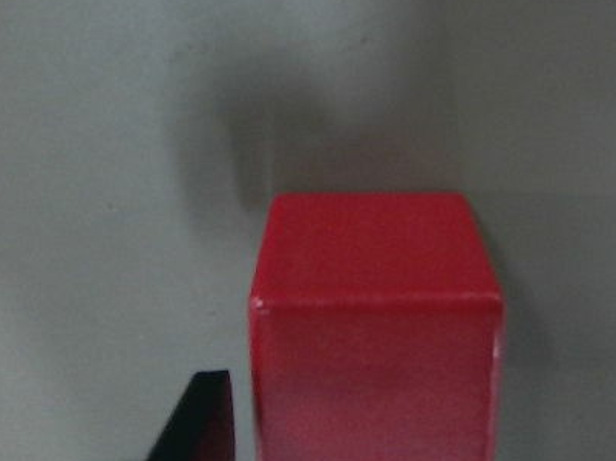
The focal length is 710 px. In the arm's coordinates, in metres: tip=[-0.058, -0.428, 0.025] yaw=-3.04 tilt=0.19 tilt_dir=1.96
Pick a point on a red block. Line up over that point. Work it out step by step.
Red block: at (376, 308)
Spot straight below the gripper: (443, 383)
Error right in the image: about -0.015 m
Error up in the image: about 0.031 m
Image right, in the arm's axes = (cos(yaw), sin(yaw)) = (cos(-3.04), sin(-3.04)) = (-0.995, -0.101)
Image up, in the arm's axes = (-sin(yaw), cos(yaw)) = (0.101, -0.995)
Move = error right * image right + error up * image up = -0.015 * (-0.995, -0.101) + 0.031 * (0.101, -0.995) = (0.018, -0.029) m
New position = tip + move = (-0.058, -0.428) + (0.018, -0.029) = (-0.040, -0.457) m
Length of the move = sqrt(0.018^2 + (-0.029)^2) = 0.034 m
Lined up before the move (within 0.02 m)? 0.034 >= 0.02, so no
